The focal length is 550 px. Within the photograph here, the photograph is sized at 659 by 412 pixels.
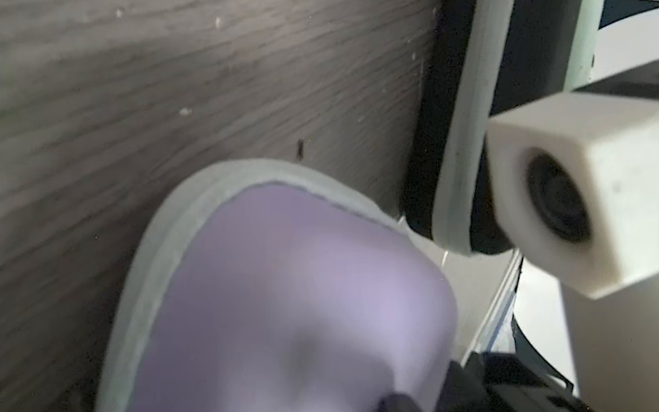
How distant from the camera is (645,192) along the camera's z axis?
11.1 centimetres

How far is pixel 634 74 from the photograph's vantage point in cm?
13.2

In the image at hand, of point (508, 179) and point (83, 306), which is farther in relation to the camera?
point (508, 179)

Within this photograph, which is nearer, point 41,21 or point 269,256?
point 41,21

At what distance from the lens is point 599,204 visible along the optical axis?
110 millimetres

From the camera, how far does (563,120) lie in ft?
0.39

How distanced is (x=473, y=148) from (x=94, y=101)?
17.0 centimetres

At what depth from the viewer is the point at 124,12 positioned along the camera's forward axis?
0.240ft

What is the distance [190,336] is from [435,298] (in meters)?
0.05

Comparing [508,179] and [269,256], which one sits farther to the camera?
[508,179]

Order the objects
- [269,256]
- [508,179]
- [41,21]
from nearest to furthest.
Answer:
1. [41,21]
2. [269,256]
3. [508,179]

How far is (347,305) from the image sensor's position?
0.295ft

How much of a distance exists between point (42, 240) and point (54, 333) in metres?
0.02

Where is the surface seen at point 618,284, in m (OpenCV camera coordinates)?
(0.051, 0.012, 0.115)

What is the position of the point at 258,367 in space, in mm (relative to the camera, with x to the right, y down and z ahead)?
(-11, 21, 82)

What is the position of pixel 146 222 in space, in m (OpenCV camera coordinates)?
(-0.032, 0.003, 0.093)

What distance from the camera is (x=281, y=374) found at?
8.4cm

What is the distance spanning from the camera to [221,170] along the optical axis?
0.09 meters

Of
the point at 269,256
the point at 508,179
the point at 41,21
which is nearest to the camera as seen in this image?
the point at 41,21

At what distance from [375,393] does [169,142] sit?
5.1 centimetres

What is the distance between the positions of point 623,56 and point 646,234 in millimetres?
562

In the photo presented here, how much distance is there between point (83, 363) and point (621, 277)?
9.7 cm

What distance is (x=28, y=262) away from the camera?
0.238ft
